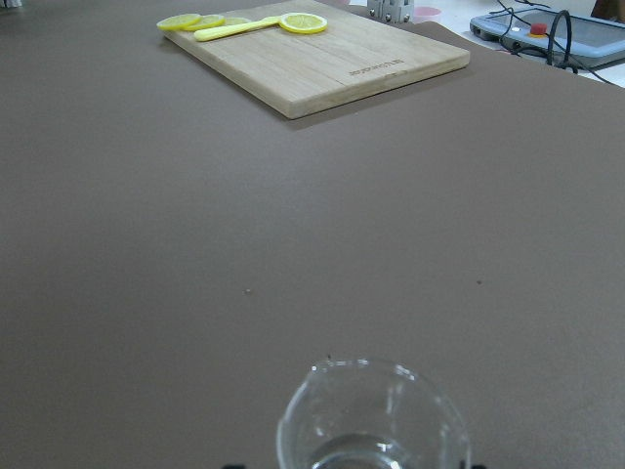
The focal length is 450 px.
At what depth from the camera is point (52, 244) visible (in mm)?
275

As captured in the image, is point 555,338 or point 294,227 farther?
point 294,227

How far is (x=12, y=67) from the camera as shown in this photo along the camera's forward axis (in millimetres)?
521

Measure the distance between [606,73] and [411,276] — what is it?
0.730 m

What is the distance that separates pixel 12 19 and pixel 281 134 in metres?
0.598

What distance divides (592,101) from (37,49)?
0.647 metres

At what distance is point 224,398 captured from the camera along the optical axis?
0.637ft

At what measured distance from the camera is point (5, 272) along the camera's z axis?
0.841ft

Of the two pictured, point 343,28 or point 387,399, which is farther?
point 343,28

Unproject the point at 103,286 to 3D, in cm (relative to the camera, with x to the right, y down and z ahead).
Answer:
(-11.5, 2.9, 24.7)

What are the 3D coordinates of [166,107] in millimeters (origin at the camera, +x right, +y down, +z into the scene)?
(-140, -119, 430)

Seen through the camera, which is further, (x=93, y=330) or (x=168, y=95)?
(x=168, y=95)

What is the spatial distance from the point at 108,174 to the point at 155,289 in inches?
5.40

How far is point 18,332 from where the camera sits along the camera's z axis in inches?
8.75

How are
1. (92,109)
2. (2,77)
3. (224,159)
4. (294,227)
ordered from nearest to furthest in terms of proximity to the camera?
(294,227), (224,159), (92,109), (2,77)

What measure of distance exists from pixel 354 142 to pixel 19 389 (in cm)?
28.0

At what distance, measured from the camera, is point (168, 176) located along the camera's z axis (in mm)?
335

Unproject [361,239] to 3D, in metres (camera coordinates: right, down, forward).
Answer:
(0.029, 0.004, 0.276)

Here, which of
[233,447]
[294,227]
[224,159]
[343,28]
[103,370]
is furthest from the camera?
[343,28]

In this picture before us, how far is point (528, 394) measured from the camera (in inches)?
7.67

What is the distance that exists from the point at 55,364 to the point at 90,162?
0.192m

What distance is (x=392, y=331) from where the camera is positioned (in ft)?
0.727

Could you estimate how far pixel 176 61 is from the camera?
535 millimetres
